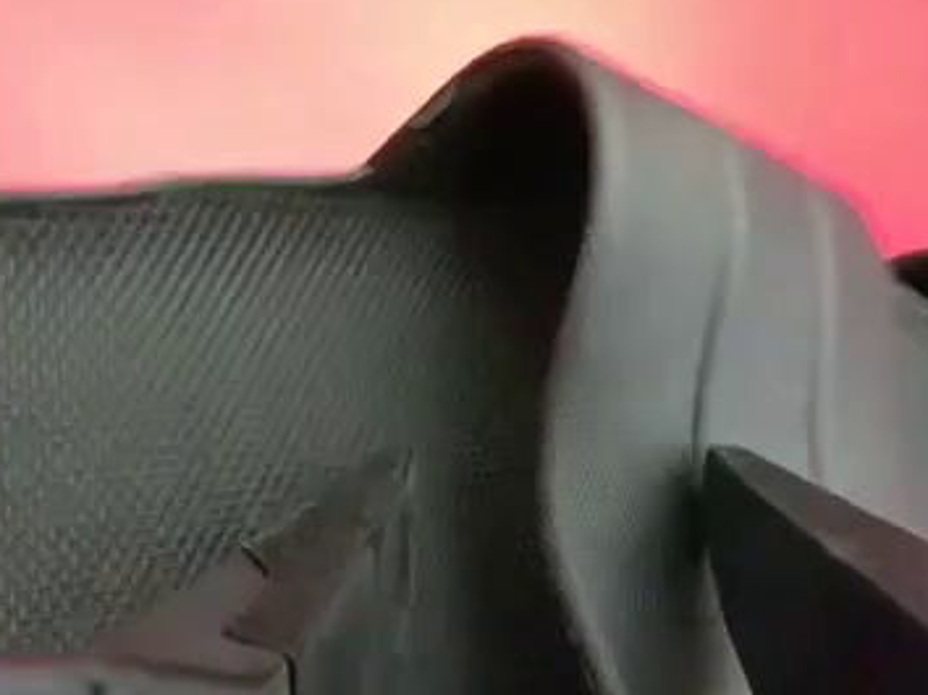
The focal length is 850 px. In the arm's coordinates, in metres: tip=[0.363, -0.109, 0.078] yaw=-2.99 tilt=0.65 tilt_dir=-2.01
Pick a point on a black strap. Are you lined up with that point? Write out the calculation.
Black strap: at (682, 355)
Spot straight below the gripper: (556, 476)
Error right in the image ≈ 0.013 m
Error up in the image ≈ 0.015 m
Image right, in the arm's axes = (cos(yaw), sin(yaw)) = (cos(-2.99), sin(-2.99)) = (-0.989, -0.151)
Image up, in the arm's axes = (-sin(yaw), cos(yaw)) = (0.151, -0.989)
Move = error right × image right + error up × image up = 0.013 × (-0.989, -0.151) + 0.015 × (0.151, -0.989) = (-0.011, -0.017) m
Target = tip + move = (0.363, -0.109) + (-0.011, -0.017) = (0.352, -0.126) m
Distance to move = √((-0.011)² + (-0.017)²) = 0.02025 m
Lined up (within 0.02 m)? 0.02025 ≥ 0.02, so no
